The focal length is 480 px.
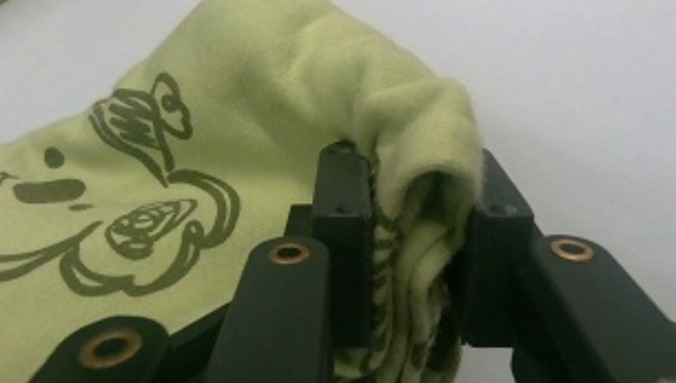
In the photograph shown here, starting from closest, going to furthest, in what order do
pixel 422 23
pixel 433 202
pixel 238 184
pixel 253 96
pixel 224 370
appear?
pixel 224 370 → pixel 433 202 → pixel 253 96 → pixel 238 184 → pixel 422 23

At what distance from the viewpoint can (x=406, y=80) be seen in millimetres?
101

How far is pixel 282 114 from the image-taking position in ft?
0.430

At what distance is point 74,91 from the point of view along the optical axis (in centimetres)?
25.9

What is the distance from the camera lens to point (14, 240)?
178mm

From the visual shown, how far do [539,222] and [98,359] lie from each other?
0.143 meters

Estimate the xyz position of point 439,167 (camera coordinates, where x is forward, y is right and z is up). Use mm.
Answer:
(81, 17, 4)

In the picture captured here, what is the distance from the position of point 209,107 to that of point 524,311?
4.34 inches

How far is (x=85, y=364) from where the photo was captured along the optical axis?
0.058 m

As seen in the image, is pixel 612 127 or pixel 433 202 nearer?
pixel 433 202

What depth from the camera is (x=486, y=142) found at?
18.9 centimetres

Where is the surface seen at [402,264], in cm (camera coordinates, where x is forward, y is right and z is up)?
(8.7, 1.2, -1.3)

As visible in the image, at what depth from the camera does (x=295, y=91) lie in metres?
0.124

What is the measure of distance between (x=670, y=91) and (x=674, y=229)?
0.221 feet

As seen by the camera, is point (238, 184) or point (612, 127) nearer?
point (238, 184)

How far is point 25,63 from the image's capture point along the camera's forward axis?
286 mm

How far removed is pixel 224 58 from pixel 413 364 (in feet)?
0.318

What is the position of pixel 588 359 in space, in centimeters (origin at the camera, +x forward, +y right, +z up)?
(5.4, 2.9, -2.0)

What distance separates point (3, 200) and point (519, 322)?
7.56 inches

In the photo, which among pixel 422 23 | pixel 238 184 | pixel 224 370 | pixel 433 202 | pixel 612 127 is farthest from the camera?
pixel 422 23

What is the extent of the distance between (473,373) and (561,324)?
0.083m

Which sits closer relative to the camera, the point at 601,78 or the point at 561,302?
the point at 561,302

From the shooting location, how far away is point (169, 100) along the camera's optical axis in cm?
15.7
